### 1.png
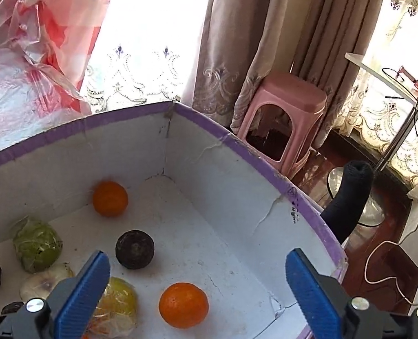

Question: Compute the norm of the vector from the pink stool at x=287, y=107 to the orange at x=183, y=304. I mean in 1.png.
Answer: A string stretched from the pink stool at x=287, y=107 to the orange at x=183, y=304 would measure 92.4 centimetres.

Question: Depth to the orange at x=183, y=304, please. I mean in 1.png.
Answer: Relative to the camera, the orange at x=183, y=304 sits at a depth of 19.1 centimetres.

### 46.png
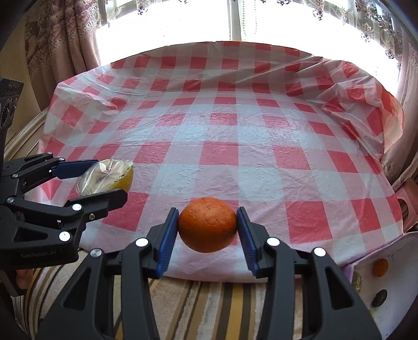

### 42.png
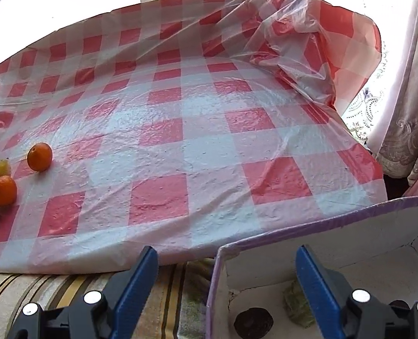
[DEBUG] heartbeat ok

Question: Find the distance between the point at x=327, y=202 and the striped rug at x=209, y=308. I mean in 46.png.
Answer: The direct distance between the point at x=327, y=202 and the striped rug at x=209, y=308 works out to 18.6 centimetres.

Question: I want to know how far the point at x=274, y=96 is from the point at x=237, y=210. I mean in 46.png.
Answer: The segment joining the point at x=274, y=96 and the point at x=237, y=210 has a length of 43.4 centimetres.

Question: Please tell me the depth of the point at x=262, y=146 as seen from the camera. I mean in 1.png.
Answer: The depth of the point at x=262, y=146 is 138.3 centimetres.

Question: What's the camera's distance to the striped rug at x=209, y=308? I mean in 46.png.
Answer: The striped rug at x=209, y=308 has a depth from the camera of 10.0 centimetres.

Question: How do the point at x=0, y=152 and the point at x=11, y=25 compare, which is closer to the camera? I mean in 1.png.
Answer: Between the point at x=0, y=152 and the point at x=11, y=25, the lens is nearest to the point at x=0, y=152.

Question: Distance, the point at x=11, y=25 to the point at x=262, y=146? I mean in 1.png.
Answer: A straight line from the point at x=11, y=25 to the point at x=262, y=146 would be 127.3 centimetres long.

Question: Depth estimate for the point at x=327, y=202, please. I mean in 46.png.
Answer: From the lens, the point at x=327, y=202 is about 16.6 centimetres away.

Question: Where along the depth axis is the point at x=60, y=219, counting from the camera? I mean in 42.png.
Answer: Seen from the camera, the point at x=60, y=219 lies at a depth of 21.0 centimetres.

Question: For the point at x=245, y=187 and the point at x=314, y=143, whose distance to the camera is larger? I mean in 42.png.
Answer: In terms of distance to the camera, between the point at x=245, y=187 and the point at x=314, y=143 the larger belongs to the point at x=314, y=143.

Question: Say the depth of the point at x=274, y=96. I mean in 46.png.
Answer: The point at x=274, y=96 is at a depth of 41.8 centimetres.

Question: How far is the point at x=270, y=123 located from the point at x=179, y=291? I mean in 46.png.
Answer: A straight line from the point at x=270, y=123 to the point at x=179, y=291 would be 31.5 centimetres long.

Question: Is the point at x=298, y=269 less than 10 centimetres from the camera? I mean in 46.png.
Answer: Yes

